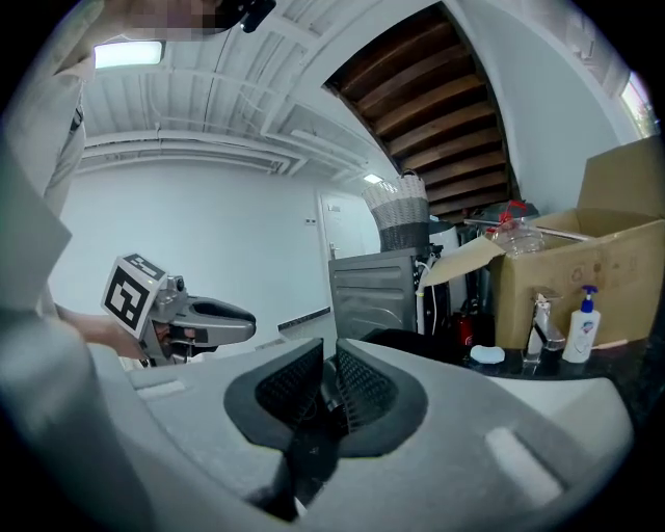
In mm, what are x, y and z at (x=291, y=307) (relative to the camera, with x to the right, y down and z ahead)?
(-519, 618, 2139)

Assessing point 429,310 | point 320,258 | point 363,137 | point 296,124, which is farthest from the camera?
point 320,258

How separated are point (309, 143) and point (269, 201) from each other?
925mm

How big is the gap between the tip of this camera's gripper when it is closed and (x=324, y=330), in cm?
215.5

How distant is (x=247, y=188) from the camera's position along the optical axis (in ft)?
6.08

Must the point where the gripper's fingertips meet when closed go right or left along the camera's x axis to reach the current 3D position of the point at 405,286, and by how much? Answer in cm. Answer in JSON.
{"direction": "right", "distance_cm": 32.5}

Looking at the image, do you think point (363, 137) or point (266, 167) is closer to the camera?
point (363, 137)

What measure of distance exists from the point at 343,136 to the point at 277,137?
0.96 meters

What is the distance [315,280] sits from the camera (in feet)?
7.98

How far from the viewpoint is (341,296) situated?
90.9 centimetres

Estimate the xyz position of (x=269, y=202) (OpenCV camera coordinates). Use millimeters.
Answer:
(-818, -849, 2043)

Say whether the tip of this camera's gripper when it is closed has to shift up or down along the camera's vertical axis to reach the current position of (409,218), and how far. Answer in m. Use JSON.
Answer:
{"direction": "up", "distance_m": 0.300}

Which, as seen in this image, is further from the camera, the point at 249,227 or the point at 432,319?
the point at 249,227

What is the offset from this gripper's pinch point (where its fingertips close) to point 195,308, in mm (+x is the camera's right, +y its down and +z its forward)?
(-184, 12, 78)

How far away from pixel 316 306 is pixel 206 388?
8.043 ft

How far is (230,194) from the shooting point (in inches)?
67.12

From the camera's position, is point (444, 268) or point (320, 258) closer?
point (444, 268)

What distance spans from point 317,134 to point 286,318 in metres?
2.56

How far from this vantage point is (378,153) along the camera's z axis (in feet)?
6.99

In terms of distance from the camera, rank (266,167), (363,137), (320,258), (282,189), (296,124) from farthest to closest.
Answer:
1. (320,258)
2. (282,189)
3. (266,167)
4. (363,137)
5. (296,124)

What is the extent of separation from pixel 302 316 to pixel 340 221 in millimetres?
1788

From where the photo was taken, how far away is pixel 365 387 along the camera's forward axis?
0.244ft

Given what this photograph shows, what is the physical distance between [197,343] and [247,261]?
186.9cm

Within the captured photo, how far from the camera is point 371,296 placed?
74.4 centimetres

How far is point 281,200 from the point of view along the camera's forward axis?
7.080ft

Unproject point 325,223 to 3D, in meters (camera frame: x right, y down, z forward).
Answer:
(-0.047, -0.672, 2.657)

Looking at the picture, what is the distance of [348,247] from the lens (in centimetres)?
297.0
